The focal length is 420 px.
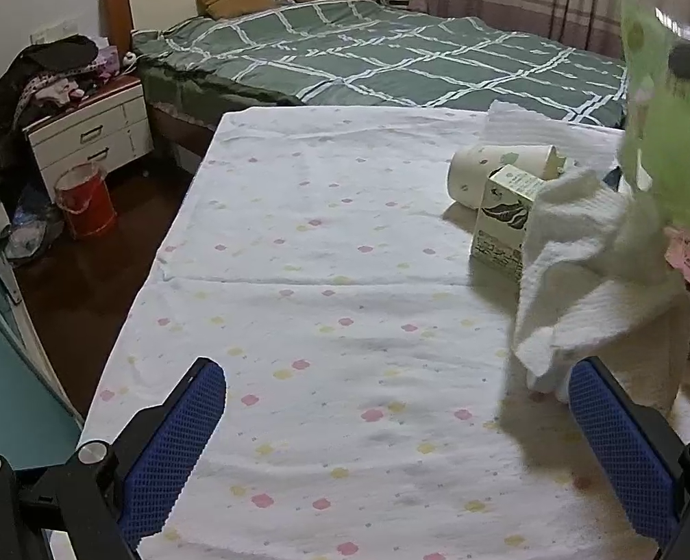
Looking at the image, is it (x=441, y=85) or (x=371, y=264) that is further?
(x=441, y=85)

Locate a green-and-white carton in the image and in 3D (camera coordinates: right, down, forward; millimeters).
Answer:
(505, 222), at (116, -41, 289)

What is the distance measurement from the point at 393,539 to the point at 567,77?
5.645 feet

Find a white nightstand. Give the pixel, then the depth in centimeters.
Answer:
(94,133), 154.4 centimeters

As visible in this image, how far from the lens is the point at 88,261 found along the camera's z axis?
1.475 metres

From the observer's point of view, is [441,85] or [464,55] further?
[464,55]

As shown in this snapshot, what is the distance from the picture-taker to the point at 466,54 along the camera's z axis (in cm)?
154.4

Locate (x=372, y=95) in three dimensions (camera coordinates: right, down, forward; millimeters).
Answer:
(71, -526, 1121)

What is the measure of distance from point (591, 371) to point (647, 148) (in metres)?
0.155

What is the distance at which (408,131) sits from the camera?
1.554ft

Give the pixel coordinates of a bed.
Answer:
[395, 58]

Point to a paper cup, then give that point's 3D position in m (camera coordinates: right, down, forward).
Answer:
(470,173), at (0.108, -0.092, 0.345)

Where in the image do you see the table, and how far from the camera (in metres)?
[327, 277], 0.314 metres

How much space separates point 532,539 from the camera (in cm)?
16.9

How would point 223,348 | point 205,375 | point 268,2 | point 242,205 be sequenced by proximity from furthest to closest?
point 268,2 → point 242,205 → point 223,348 → point 205,375

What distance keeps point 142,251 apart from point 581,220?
1.586 meters

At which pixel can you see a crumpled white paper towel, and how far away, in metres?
[587,270], 0.219 metres

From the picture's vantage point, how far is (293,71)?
1284 mm

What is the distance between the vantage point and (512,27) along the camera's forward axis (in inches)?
103.13

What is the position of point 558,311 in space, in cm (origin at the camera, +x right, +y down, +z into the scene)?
(11.8, 1.9, 21.3)

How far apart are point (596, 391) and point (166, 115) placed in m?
1.919

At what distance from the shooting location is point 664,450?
0.206 ft

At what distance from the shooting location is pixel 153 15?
1.723 meters
